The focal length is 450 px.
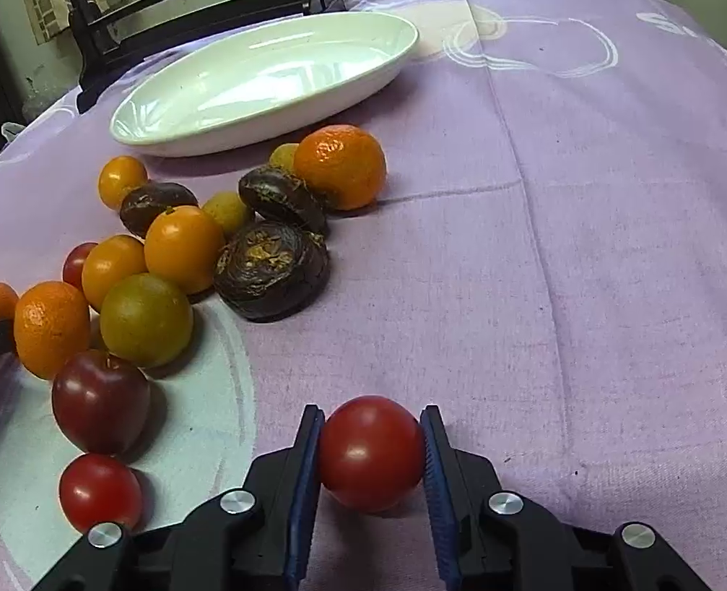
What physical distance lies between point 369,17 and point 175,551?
16.64 inches

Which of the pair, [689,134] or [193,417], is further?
[689,134]

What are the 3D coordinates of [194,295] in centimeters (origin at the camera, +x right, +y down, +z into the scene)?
(-7.7, 0.0, 19.4)

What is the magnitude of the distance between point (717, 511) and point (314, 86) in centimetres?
35.0

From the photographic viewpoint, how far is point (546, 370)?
13.7 cm

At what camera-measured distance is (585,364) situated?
0.134 meters

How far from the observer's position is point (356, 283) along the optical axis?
0.590 feet

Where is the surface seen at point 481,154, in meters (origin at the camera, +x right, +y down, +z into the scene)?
(0.063, -0.076, 0.224)

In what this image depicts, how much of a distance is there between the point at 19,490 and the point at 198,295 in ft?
0.417

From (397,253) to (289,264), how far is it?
48 millimetres

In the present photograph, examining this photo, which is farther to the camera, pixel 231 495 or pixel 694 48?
pixel 694 48

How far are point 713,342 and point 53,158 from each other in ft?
1.791

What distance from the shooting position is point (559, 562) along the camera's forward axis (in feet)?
0.193

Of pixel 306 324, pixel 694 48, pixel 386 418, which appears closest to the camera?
pixel 386 418

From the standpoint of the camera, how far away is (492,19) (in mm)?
350

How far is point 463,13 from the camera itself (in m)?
0.366

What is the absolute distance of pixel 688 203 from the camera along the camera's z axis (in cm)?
16.9

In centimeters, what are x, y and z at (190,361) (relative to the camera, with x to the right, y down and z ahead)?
(-7.0, 2.6, 16.9)

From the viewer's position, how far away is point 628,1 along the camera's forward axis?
0.372 meters

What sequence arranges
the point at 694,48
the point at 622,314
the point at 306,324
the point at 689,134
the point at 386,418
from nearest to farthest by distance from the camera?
1. the point at 386,418
2. the point at 622,314
3. the point at 306,324
4. the point at 689,134
5. the point at 694,48

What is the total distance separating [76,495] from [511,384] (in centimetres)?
14.7

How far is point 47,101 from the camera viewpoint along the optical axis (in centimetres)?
117.4

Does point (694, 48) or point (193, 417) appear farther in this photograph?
point (694, 48)
